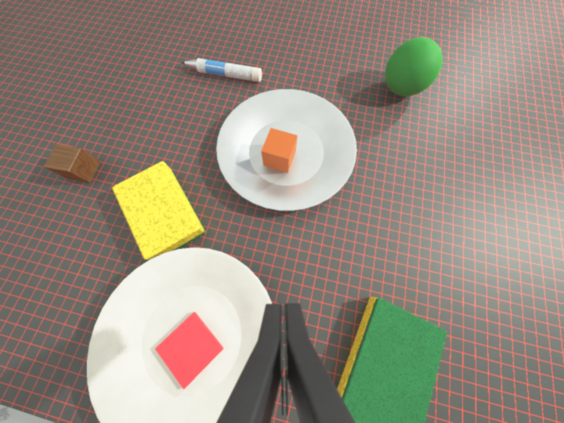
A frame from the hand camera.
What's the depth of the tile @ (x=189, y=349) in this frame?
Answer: Roughly 227 mm from the viewpoint.
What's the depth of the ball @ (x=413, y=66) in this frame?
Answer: Roughly 280 mm from the viewpoint.
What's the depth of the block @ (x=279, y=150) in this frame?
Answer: Roughly 264 mm from the viewpoint.
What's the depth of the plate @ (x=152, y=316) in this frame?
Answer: Roughly 241 mm from the viewpoint.
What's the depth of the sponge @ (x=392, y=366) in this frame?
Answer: Roughly 210 mm from the viewpoint.
